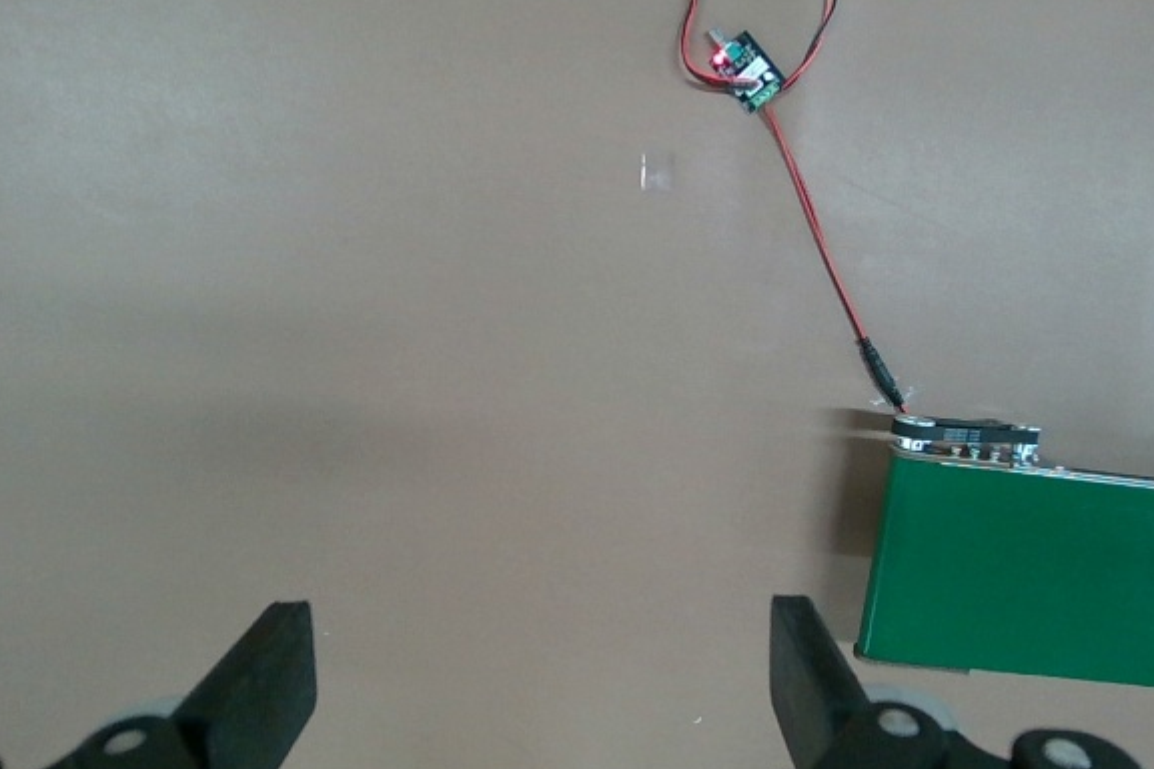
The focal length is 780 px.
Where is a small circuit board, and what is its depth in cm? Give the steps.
Pixel: (738, 59)
Edge pixels: (720, 34), (768, 98)
Size in pixels = sqrt((768 - 720)**2 + (98 - 34)**2) = 80 px
Actual size ~ 5.8 cm
Distance from the camera = focal length * actual size / size in pixels = 780 * 5.8 / 80 = 56.5 cm
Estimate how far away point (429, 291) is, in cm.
57.7
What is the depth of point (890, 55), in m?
0.57
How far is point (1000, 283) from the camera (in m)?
0.59
